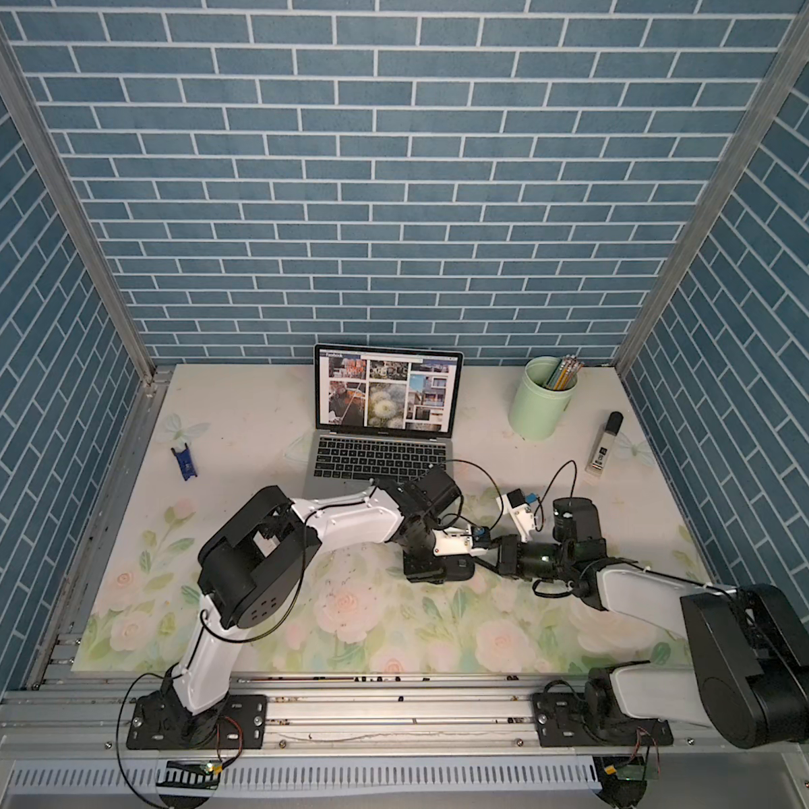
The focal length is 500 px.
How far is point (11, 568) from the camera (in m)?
0.785
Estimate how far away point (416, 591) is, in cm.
88.2
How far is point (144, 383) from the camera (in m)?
1.263
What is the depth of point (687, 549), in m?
0.940
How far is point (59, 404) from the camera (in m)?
0.918
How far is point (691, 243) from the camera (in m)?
0.981
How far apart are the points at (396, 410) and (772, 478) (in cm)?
65.5
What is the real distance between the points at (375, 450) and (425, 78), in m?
0.674
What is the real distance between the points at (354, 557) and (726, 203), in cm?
94.8
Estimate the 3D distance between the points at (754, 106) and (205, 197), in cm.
94.8
